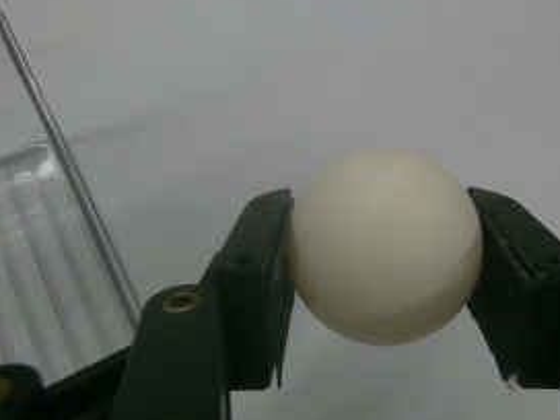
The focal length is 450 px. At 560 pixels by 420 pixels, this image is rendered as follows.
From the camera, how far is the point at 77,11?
0.267 m

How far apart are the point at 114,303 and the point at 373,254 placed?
150 millimetres

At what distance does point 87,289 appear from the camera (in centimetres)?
19.3

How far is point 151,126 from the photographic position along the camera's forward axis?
0.233 m

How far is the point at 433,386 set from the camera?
0.180 meters

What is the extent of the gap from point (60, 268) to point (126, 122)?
78 millimetres

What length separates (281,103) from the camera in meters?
0.246

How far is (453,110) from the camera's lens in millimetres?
254

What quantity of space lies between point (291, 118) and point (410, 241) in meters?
0.184

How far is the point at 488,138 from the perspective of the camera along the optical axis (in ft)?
0.803

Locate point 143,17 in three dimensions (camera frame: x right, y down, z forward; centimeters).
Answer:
(-7.9, -11.3, 26.9)

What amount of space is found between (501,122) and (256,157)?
0.484ft

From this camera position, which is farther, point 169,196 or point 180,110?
point 180,110

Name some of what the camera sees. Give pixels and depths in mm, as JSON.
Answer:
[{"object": "white ball", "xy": [386, 248], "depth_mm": 67}]

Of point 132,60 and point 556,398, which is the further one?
point 132,60

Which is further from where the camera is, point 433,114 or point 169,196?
point 433,114

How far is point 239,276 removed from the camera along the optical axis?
0.071 metres

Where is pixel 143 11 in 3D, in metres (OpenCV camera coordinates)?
(-0.080, -0.117, 0.271)
